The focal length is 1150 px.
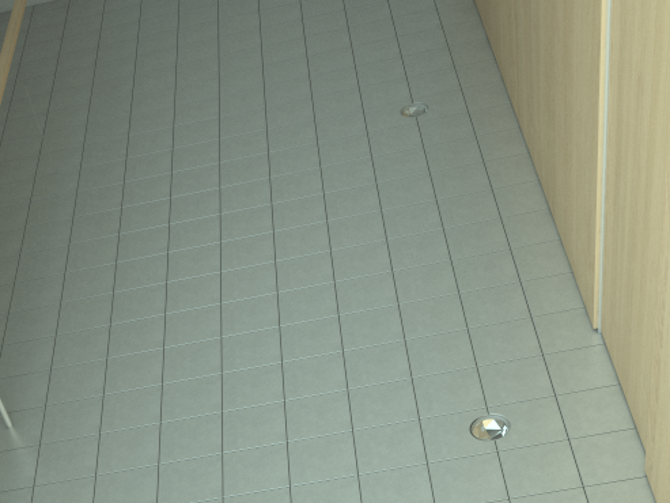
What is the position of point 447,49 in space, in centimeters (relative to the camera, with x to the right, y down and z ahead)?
(76, -128, 893)

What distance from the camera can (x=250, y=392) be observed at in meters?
6.04

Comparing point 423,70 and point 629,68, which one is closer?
point 629,68

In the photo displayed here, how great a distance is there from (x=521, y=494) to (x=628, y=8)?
73.9 inches

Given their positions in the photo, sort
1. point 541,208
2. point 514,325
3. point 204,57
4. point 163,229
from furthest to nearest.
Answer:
point 204,57
point 163,229
point 541,208
point 514,325

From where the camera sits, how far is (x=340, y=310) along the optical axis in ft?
21.4

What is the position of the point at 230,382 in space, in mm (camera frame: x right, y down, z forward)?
(-539, 645, 6142)

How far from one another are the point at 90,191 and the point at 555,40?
129 inches

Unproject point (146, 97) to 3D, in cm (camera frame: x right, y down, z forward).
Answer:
(-137, -105, 919)

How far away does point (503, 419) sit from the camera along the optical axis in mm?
5552

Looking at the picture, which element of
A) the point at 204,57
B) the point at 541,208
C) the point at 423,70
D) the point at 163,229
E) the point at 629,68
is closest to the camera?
the point at 629,68

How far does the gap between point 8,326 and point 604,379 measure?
3.43 m

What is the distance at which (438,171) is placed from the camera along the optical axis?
7.57m

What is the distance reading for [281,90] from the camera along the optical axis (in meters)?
8.88

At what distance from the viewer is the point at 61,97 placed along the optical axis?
9.46m

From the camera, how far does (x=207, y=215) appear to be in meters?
7.62

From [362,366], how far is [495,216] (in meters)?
1.43

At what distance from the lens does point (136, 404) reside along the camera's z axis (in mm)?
6114

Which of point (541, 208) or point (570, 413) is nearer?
point (570, 413)

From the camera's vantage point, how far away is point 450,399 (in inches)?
226

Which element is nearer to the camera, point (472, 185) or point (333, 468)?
point (333, 468)

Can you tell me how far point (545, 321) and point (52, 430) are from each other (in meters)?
2.59

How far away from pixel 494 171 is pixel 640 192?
8.37 ft
